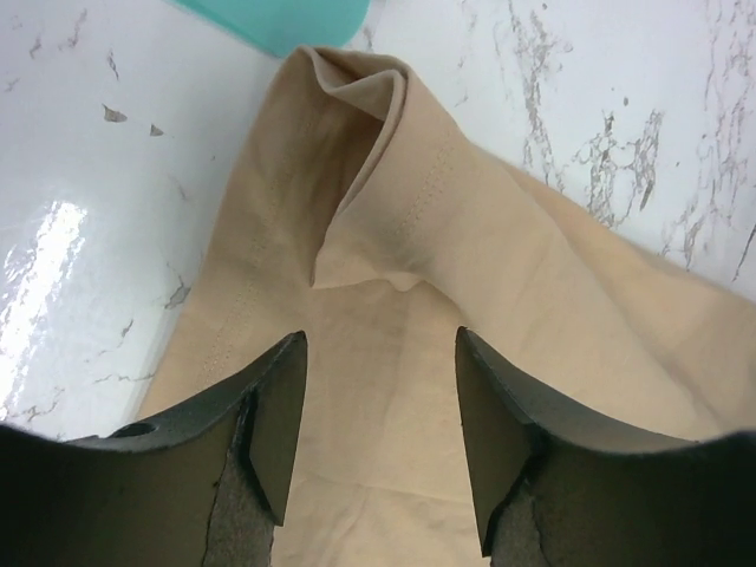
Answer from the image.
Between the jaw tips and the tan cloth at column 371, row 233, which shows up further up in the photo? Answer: the tan cloth at column 371, row 233
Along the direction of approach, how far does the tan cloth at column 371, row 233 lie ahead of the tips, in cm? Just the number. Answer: 2.9
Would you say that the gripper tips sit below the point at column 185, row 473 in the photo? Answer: no
